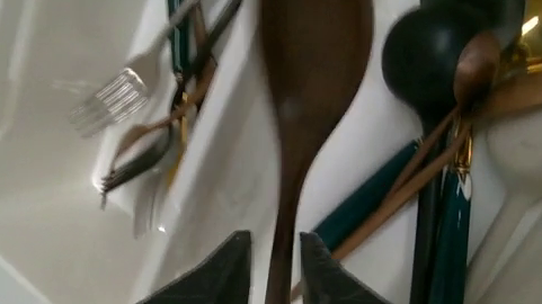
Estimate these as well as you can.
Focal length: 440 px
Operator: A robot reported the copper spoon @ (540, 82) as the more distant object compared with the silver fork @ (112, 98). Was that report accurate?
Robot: no
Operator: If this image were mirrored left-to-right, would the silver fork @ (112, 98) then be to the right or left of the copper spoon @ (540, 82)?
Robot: right
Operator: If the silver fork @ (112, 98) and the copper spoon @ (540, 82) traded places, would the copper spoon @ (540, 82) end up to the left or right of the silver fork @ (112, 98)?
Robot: left
